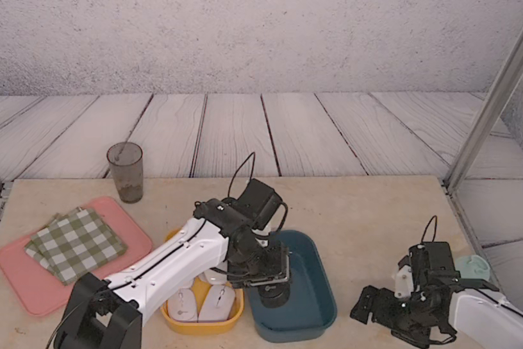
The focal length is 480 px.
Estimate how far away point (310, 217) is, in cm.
117.7
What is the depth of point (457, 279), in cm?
68.9
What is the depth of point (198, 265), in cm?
63.9
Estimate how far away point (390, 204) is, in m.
1.202
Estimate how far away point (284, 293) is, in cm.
87.8
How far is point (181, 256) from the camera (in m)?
0.617
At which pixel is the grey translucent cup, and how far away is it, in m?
(126, 158), 1.180 m
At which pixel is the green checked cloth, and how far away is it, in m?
(56, 247), 1.094 m
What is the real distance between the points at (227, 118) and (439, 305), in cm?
64.1
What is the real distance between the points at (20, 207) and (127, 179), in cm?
30.0
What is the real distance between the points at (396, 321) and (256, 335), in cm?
27.1
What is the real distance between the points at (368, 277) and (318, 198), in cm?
24.7
